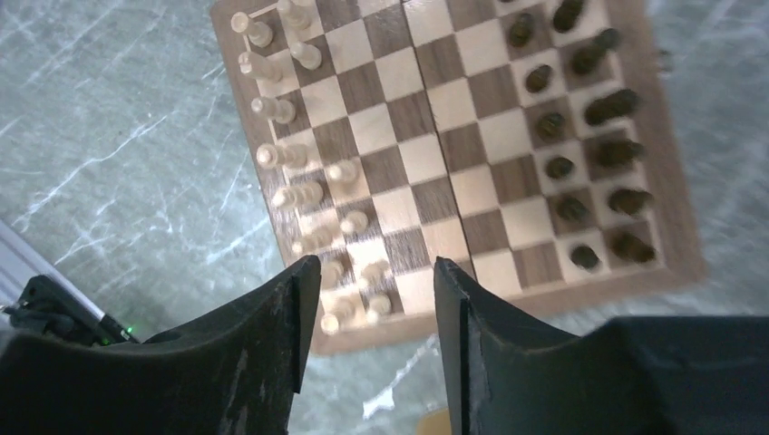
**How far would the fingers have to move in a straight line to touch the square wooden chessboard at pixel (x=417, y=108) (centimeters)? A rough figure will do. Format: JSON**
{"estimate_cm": 16}

